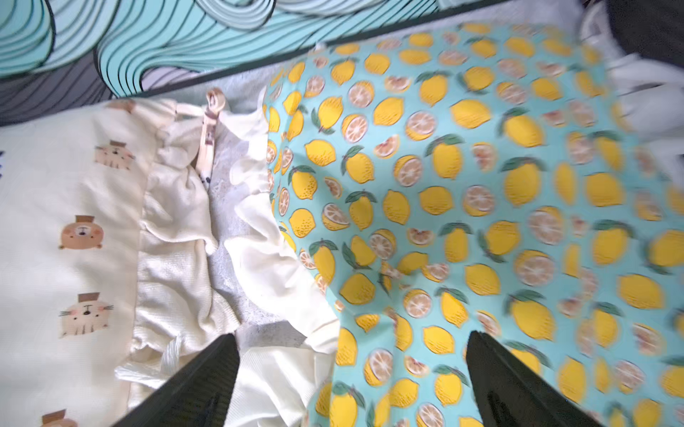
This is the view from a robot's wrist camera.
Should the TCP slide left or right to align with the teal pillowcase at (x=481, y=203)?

right

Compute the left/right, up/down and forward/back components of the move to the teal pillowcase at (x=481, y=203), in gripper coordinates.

Right: 91 millimeters, up: 21 millimeters, forward: 85 millimeters

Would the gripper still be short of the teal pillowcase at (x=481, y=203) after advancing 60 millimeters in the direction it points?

Yes

